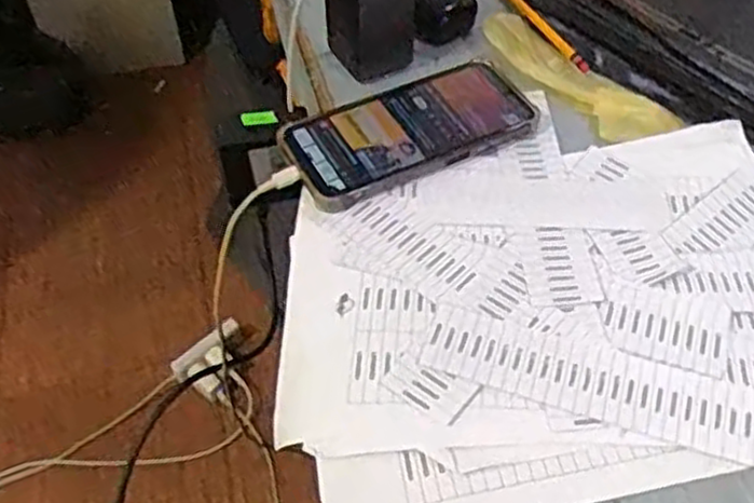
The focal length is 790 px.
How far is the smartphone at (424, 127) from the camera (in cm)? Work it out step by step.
Edges: (300, 175), (525, 97)
Physical size parallel to the image plane ≈ 16.4 cm
Size in the image = √((525 − 300)² + (175 − 97)²) = 238 px
Distance from the camera = focal length × physical size ÷ size in the image = 790 × 16.4 ÷ 238 = 54.4 cm
